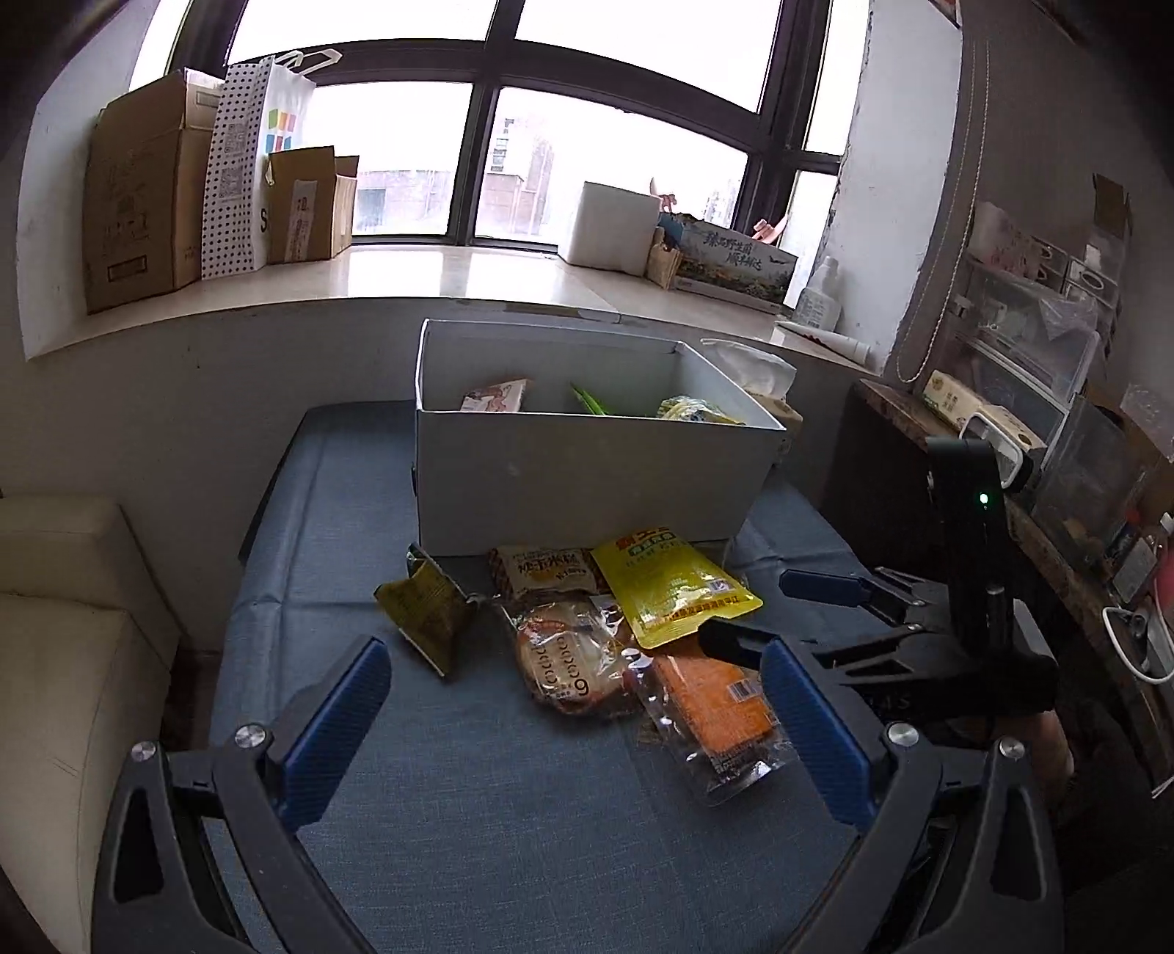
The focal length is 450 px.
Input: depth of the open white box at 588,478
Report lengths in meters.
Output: 0.316 m
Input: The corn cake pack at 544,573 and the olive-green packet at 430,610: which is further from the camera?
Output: The corn cake pack
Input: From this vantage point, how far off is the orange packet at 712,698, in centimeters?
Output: 23.6 cm
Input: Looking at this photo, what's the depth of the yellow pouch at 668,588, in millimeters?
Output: 296 mm
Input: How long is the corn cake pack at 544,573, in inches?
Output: 3.0 in
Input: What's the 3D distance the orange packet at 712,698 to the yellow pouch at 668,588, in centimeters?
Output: 8.3 cm
